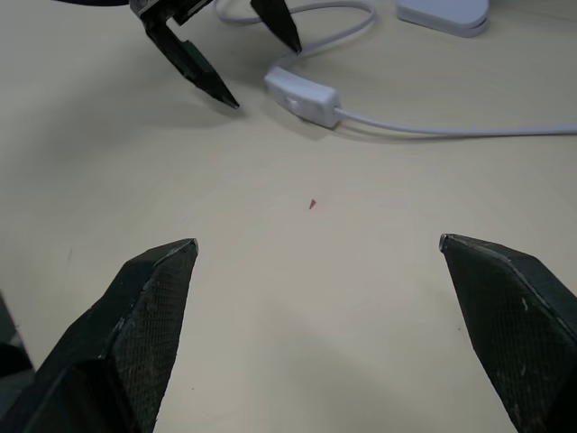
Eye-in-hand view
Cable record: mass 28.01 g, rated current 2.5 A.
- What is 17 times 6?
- 102
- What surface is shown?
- A pale, smooth tabletop
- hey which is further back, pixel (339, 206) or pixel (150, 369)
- Between pixel (150, 369) and pixel (339, 206), the one that lies farther from the camera is pixel (339, 206).
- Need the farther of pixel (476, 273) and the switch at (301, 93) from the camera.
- Comparing how far pixel (476, 273) and the switch at (301, 93) are from the camera, the farther is the switch at (301, 93).
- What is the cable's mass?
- The cable's mass is 28.01 g.
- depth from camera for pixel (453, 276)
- Seen from the camera, pixel (453, 276) lies at a depth of 0.096 m.
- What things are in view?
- Gripper fingers, a cable with an inline switch, a rounded object, a tiny red speck
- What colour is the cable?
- The cable is white.
